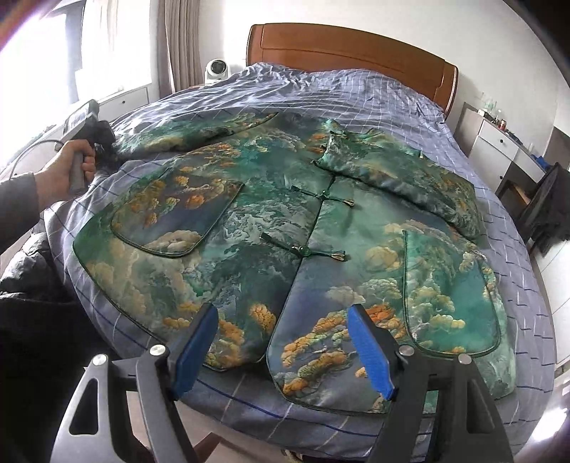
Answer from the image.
> closer to camera: pixel <169, 79> or pixel <384, 105>?
Pixel <384, 105>.
> Need to know if pixel <341, 221> is further from the camera than pixel <355, 353>. (Y/N)
Y
> Please report the distance between the lens and pixel <170, 273>. Measure in centimeters.
Approximately 18.7cm.
> distance pixel <355, 353> and pixel <338, 248>
Measure in centimeters.
~10.2cm
> I need to know if pixel <205, 147> is closer than 80cm to the camera. (Y/N)
Y
> Say how far pixel <170, 273> is from pixel <205, 147>. Measure in centimeters.
28.1cm or so.
